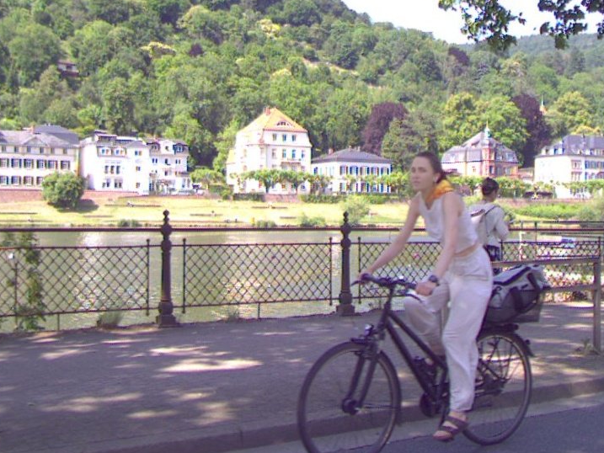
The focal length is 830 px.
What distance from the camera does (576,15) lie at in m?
16.5

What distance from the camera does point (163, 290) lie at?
972 centimetres

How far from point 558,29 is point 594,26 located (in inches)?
28.9

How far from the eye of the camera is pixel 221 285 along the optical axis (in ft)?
33.3

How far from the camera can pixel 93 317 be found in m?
8.83

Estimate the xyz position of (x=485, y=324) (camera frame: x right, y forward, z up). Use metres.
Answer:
(1.14, 5.26, -0.59)

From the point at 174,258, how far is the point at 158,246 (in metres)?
0.25

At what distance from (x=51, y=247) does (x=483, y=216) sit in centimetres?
552

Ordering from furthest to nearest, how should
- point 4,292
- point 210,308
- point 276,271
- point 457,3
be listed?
point 457,3 > point 276,271 > point 210,308 > point 4,292

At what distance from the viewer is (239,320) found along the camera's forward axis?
8.80 metres

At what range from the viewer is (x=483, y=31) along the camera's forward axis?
15.6m

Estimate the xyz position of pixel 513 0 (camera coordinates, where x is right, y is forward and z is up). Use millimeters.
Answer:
(3829, 15095, 3961)

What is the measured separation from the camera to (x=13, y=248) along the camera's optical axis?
9.45 meters

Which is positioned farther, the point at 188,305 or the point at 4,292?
the point at 188,305

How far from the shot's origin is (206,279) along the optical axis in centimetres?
995

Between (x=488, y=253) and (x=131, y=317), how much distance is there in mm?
4679

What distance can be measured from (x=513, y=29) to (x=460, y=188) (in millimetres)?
11009

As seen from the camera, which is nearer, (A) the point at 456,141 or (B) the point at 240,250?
(A) the point at 456,141

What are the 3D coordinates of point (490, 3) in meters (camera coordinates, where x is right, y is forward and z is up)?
(3.37, 14.88, 3.86)

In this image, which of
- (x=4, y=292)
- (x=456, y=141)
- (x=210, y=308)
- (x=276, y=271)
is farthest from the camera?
(x=276, y=271)

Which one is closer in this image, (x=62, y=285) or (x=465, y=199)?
(x=465, y=199)

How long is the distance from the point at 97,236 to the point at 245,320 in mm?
1970

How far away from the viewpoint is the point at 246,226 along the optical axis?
33.5ft
